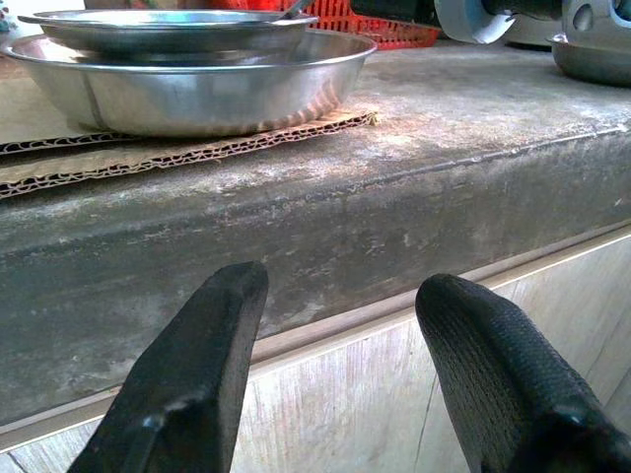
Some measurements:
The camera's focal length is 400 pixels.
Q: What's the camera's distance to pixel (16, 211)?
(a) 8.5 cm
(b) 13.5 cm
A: b
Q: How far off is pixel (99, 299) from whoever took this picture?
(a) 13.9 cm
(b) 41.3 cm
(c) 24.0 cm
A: a
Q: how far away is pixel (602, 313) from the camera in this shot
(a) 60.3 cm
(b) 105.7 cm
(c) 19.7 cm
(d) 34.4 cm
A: d
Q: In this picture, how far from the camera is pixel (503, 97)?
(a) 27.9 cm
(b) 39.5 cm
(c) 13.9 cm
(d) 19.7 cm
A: a
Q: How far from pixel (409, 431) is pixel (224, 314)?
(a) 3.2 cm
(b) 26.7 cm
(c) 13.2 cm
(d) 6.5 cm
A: b
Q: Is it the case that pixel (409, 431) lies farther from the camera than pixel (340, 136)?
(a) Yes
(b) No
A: a
